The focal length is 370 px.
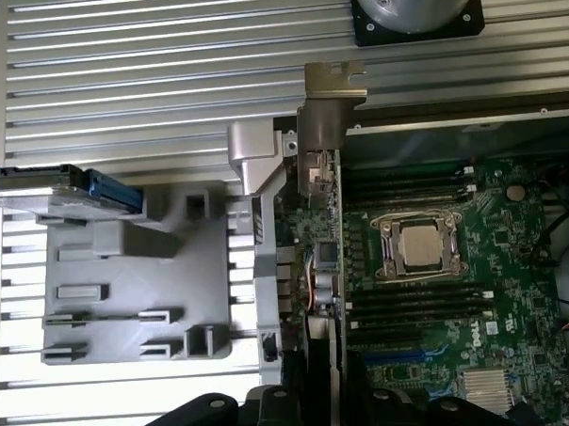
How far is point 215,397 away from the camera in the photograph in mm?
99

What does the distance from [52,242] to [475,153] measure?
489 mm

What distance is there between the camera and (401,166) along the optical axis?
41.9cm

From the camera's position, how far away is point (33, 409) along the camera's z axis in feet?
1.405

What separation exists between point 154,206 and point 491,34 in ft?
1.520

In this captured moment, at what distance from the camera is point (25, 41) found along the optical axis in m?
0.501

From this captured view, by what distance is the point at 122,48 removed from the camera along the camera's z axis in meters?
0.489

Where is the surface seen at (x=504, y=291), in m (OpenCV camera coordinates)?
(0.239, 0.085, 0.396)

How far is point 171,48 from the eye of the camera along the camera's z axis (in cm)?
48.4

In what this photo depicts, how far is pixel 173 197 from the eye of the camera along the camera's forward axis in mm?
447

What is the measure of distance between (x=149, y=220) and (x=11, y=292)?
204 millimetres

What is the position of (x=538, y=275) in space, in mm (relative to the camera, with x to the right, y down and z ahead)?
(277, 68, 396)

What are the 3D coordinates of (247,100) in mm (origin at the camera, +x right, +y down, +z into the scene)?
(-46, -141, 466)

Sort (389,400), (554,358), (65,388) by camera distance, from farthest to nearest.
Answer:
(65,388)
(554,358)
(389,400)

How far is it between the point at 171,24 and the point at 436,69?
34.6 cm

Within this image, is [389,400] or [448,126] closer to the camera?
[389,400]

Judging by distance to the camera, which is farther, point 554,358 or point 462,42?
point 462,42

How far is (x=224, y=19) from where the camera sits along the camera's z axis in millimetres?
487

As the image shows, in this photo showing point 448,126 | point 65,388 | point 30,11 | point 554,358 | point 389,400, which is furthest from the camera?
point 30,11

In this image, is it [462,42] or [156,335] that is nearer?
[156,335]

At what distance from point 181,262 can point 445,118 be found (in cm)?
31.6

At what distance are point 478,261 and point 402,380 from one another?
15.3cm

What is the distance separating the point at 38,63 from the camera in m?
0.496
